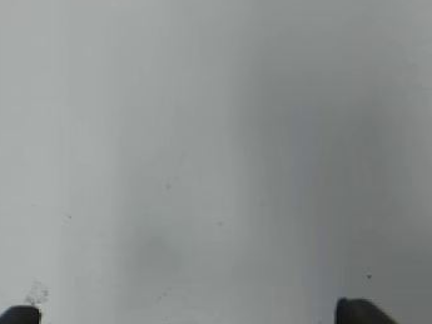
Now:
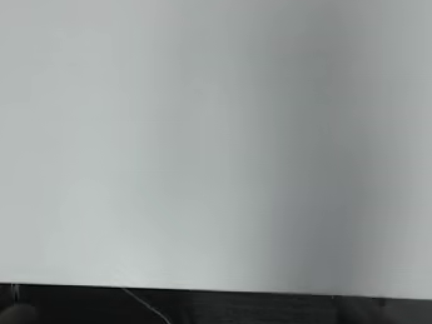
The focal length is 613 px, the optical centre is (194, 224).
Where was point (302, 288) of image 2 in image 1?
out of view
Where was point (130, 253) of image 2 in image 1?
out of view
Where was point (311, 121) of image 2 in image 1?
out of view
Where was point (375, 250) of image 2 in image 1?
out of view
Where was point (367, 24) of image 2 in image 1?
out of view
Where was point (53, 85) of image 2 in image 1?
out of view
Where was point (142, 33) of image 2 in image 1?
out of view
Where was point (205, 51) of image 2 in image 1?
out of view
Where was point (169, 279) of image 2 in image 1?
out of view
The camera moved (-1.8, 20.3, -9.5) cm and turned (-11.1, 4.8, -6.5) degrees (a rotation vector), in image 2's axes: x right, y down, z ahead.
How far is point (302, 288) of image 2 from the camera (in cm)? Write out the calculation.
Same point in image 1: out of view, so can't triangulate
Depth by eye ≈ 31.3 cm
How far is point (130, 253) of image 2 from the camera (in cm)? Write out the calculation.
Same point in image 1: out of view, so can't triangulate
Depth by eye ≈ 31.5 cm
